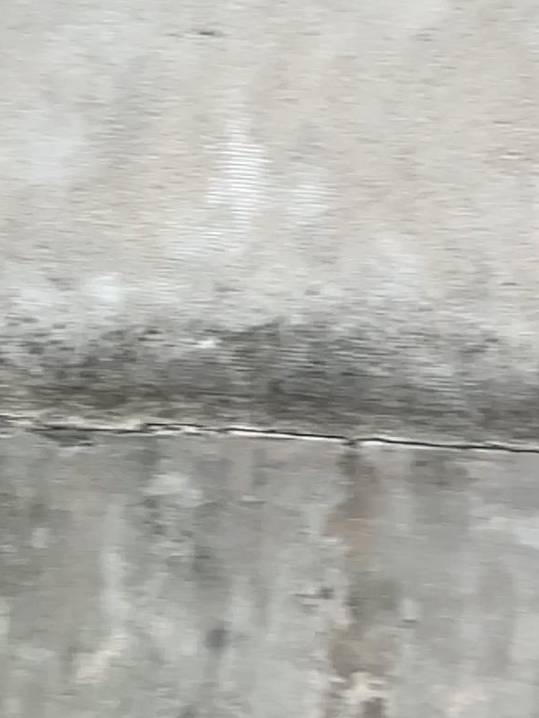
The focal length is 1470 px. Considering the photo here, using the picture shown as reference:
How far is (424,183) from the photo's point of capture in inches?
58.7

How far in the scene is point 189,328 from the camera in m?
1.47

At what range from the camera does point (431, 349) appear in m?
1.48

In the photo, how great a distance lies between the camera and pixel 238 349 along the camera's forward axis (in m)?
1.47

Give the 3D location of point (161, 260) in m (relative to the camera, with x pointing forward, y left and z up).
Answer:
(1.48, 0.11, 0.10)

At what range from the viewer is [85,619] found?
1.45 m

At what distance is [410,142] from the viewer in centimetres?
149

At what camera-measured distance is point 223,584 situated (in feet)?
4.75

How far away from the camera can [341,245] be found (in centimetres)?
148

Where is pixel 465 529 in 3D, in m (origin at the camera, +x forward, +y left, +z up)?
(1.45, -0.19, -0.17)

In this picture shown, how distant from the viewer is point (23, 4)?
1478 mm
